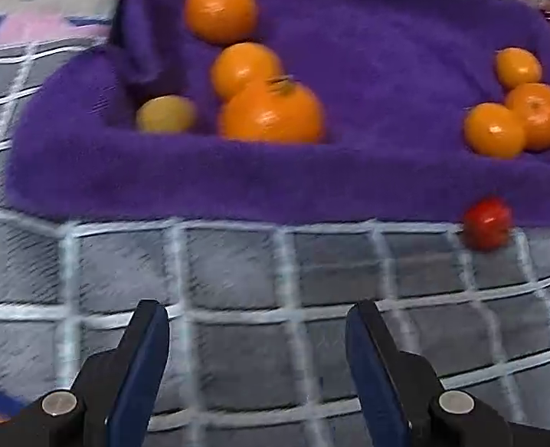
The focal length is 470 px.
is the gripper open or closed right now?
it's open
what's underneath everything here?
fabric coverings
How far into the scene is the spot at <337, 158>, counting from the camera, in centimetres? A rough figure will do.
18 centimeters.
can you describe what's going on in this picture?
several round orange fruits and a smaller yellowish-brown round item are sitting on a purple cloth, which is spread over a grey fabric with a white grid pattern. a small round red item is near the edge of the purple cloth on the right. two dark gripper fingers reach in from the bottom.
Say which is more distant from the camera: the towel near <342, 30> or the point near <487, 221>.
The towel.
